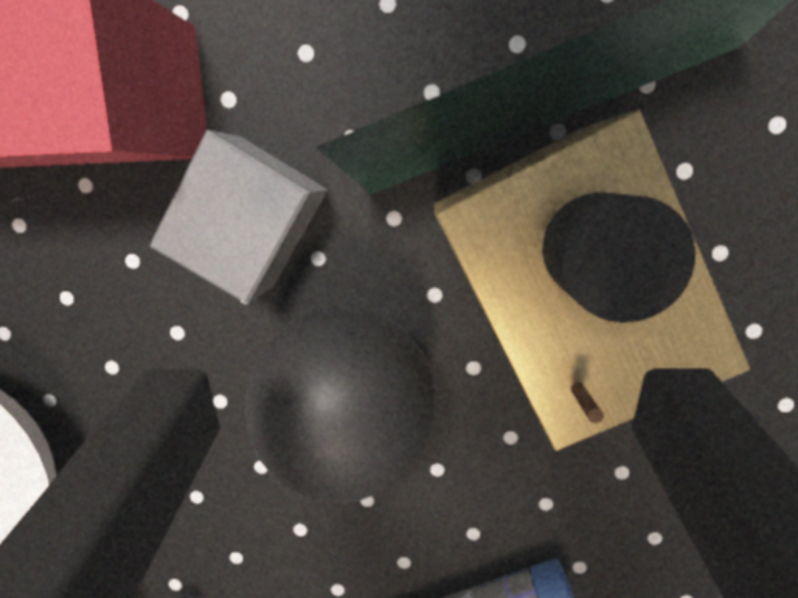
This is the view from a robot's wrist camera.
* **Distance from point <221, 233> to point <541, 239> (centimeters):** 10.8
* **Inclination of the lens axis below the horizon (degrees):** 74
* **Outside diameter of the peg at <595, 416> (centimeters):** 0.4
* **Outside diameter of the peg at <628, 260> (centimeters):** 3.2
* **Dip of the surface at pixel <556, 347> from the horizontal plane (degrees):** 0
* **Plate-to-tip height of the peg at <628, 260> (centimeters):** 2.3
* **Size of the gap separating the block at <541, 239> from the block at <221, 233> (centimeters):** 4.3
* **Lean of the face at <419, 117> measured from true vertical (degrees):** 14
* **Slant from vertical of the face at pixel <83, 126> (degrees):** 90
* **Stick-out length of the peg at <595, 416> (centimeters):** 1.7
